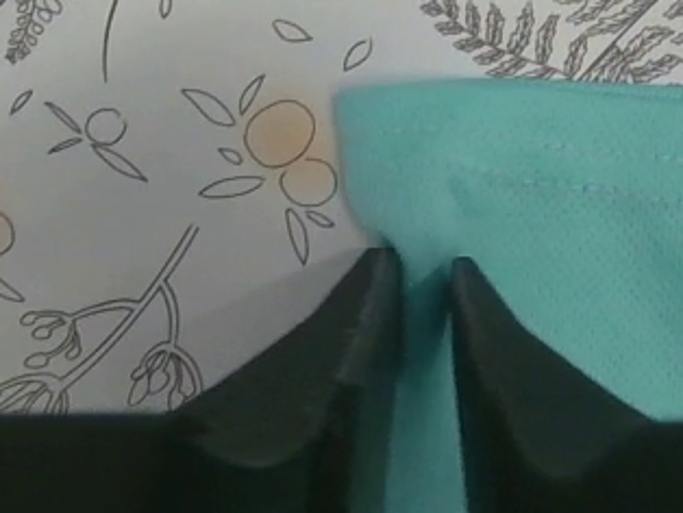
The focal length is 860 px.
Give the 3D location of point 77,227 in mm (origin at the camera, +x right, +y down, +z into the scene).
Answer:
(-46, -5, 154)

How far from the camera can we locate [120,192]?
0.153 m

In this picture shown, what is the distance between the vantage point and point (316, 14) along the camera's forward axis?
14.7 cm

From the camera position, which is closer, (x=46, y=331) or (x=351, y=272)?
(x=351, y=272)

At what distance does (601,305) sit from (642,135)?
0.103 ft

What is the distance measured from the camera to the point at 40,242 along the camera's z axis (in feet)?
0.508

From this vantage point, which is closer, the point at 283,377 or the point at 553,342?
the point at 283,377

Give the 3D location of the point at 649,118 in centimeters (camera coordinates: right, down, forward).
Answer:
(5.5, -2.5, 14.7)

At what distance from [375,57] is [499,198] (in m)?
0.033

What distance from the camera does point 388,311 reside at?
13.1 cm

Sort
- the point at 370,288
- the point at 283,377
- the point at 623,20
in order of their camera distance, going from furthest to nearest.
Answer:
the point at 623,20
the point at 370,288
the point at 283,377

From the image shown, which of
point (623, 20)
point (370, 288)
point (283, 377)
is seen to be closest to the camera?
point (283, 377)

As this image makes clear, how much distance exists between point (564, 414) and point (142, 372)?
0.096m

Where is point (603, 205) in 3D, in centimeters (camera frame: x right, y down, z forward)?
(4.7, -0.9, 14.8)

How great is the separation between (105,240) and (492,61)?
7.5 cm

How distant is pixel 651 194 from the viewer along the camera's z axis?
0.147 m

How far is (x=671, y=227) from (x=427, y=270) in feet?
0.145

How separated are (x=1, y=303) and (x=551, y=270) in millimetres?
97

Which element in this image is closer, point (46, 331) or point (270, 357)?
point (270, 357)

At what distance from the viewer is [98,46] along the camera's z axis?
0.490ft

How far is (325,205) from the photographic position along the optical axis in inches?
5.99

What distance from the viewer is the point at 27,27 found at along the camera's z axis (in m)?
0.149

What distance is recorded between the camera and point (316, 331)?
0.348 feet
